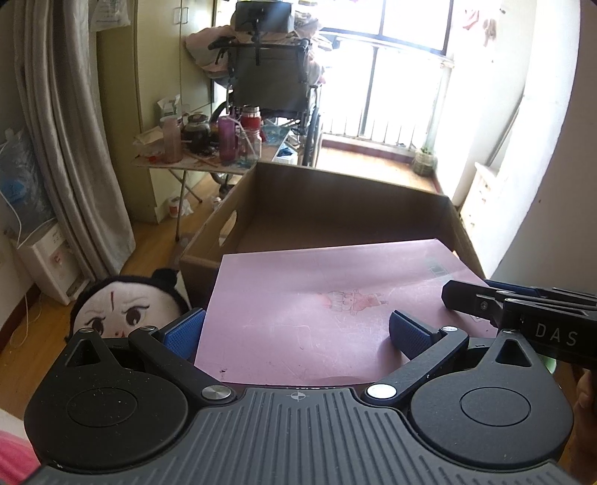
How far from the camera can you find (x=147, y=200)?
1.26m

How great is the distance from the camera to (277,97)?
1.32m

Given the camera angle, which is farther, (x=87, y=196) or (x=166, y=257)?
(x=166, y=257)

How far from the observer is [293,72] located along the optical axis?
1182 mm

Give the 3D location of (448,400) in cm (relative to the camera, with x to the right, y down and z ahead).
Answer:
(3.4, 3.6, 5.3)

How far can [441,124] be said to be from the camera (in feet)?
6.20

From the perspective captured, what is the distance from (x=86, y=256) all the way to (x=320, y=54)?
1473mm

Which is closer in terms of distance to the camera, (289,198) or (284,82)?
(289,198)

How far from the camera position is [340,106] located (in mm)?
2041

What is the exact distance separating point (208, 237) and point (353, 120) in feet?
6.89

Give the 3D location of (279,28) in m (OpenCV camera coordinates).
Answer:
(-0.096, -0.953, 0.942)

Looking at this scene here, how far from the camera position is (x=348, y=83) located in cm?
191.0

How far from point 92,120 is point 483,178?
1.79 meters

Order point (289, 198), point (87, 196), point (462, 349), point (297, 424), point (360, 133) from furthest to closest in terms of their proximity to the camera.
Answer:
point (360, 133)
point (87, 196)
point (289, 198)
point (462, 349)
point (297, 424)

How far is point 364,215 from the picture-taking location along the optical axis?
1.668 ft

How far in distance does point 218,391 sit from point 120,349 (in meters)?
0.05

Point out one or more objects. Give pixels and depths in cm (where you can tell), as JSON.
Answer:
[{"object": "empty brown cardboard box", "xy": [335, 194], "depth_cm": 49.8}, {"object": "curtain", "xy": [75, 149], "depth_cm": 71.1}, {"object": "wheelchair", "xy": [269, 86], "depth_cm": 127.3}, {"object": "pink book", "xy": [335, 309]}, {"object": "plush doll", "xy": [115, 313], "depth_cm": 22.9}]

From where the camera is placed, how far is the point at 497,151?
4.309ft
